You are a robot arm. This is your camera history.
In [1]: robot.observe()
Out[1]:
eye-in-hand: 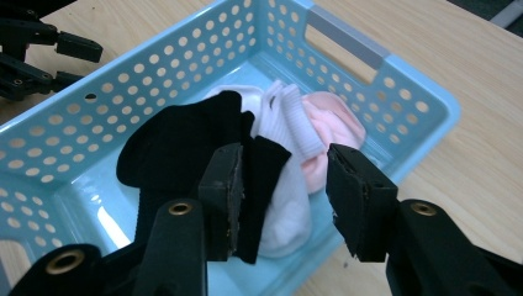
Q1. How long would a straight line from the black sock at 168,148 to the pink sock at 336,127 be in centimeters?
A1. Roughly 15 centimetres.

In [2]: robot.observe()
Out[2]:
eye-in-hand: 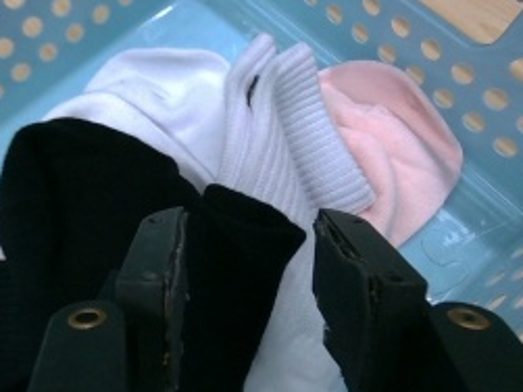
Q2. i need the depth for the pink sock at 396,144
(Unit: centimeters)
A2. Roughly 19 centimetres.

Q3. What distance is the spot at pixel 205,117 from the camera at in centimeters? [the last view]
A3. Roughly 20 centimetres.

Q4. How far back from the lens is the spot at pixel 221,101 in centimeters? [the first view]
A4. Roughly 22 centimetres.

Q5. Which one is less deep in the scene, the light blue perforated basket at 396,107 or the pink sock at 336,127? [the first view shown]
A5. The light blue perforated basket.

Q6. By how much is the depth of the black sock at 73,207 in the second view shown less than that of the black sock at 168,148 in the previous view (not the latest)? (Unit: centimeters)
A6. 7 centimetres.

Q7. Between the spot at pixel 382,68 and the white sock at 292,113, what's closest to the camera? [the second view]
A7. The white sock at 292,113.

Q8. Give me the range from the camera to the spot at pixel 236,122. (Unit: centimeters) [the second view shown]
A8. Roughly 14 centimetres.

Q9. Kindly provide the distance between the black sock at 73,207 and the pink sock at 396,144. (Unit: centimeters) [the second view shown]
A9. Roughly 13 centimetres.

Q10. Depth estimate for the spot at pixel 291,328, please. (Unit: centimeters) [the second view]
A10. Roughly 14 centimetres.

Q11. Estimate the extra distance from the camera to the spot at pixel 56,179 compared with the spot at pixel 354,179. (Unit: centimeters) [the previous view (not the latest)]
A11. Roughly 16 centimetres.

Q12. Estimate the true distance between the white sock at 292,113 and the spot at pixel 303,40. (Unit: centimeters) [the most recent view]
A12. Roughly 7 centimetres.

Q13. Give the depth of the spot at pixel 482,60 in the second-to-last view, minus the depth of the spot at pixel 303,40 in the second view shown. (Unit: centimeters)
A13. 7 centimetres.

